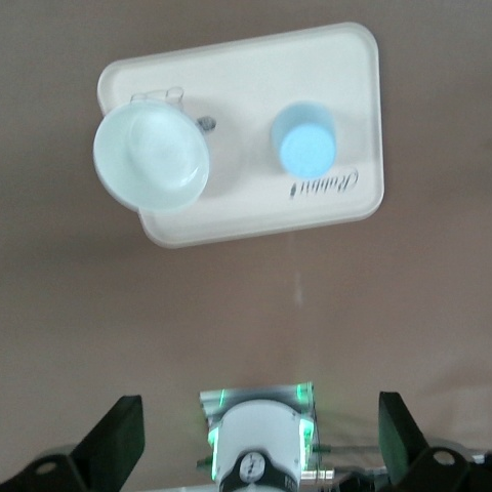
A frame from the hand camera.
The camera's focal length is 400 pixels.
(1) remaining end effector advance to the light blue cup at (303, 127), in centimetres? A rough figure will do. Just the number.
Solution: 23
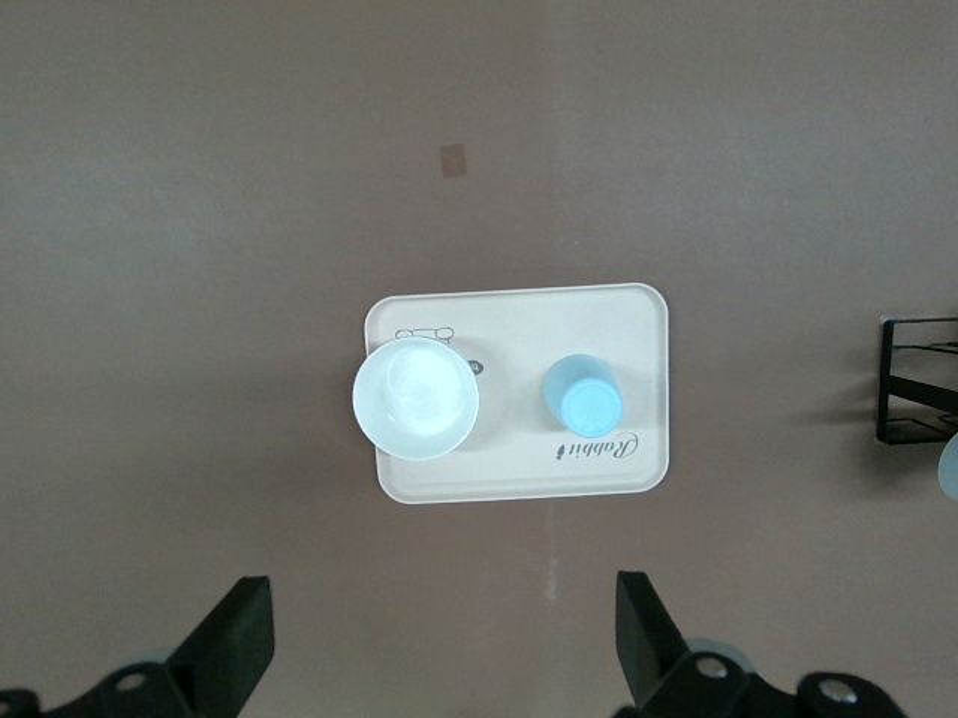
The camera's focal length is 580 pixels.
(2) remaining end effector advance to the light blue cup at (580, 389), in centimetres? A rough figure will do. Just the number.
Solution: 35
